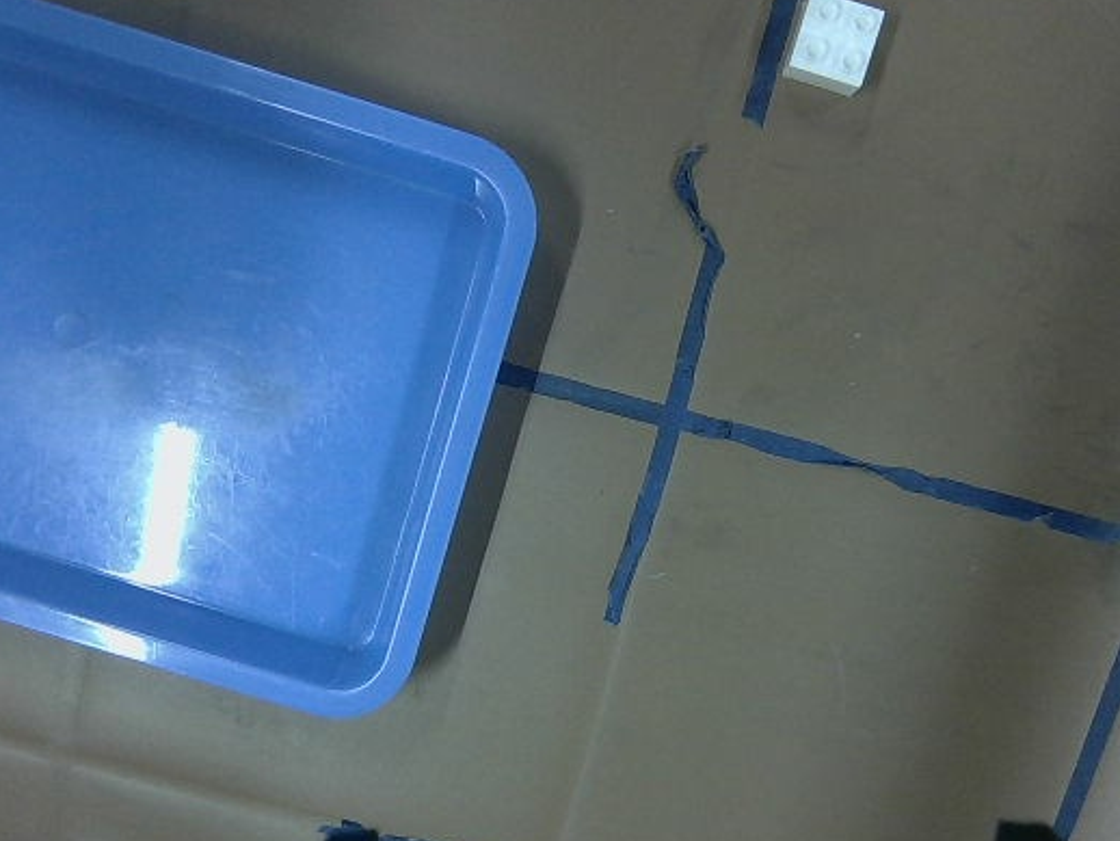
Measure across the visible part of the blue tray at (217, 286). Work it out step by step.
True span ≈ 26.3 cm
Edges: (65, 636), (239, 63)
Span in the image = √((239 - 65)² + (636 - 63)²) = 599 px
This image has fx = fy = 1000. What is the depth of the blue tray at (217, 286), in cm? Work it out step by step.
Distance = focal length × true span / span in the image = 1000 × 26.3 / 599 = 43.9 cm
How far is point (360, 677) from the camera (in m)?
0.456
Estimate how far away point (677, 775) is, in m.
0.488
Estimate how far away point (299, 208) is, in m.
0.448
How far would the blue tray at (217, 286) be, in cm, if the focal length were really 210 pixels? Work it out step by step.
Distance = focal length × true span / span in the image = 210 × 26.3 / 599 = 9.2 cm
